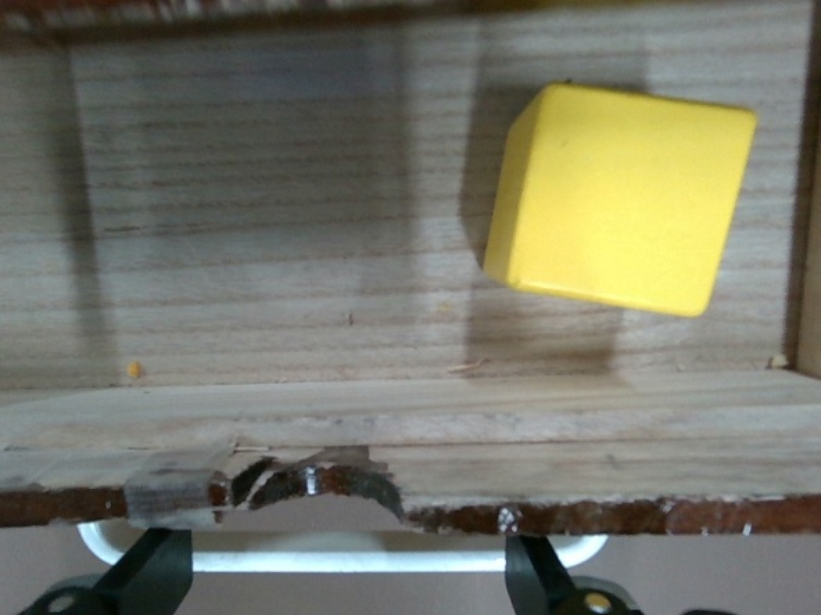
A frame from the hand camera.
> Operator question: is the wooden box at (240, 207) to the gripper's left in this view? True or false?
true
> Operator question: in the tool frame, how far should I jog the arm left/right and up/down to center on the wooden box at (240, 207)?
1.5 inches left, then 4.1 inches up
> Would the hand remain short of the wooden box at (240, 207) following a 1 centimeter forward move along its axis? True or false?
true
